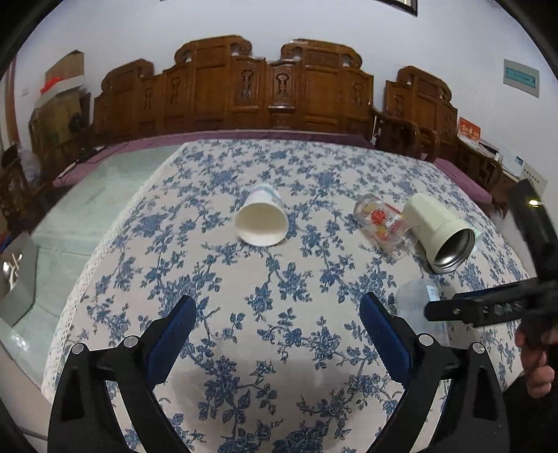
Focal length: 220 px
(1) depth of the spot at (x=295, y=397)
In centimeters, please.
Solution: 15.7 cm
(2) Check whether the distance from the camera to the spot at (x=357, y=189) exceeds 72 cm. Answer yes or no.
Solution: no
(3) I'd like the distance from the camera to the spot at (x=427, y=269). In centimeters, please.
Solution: 28.0 cm
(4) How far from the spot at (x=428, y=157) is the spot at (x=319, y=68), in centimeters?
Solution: 84.5 cm
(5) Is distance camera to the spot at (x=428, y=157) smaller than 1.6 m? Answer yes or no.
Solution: yes
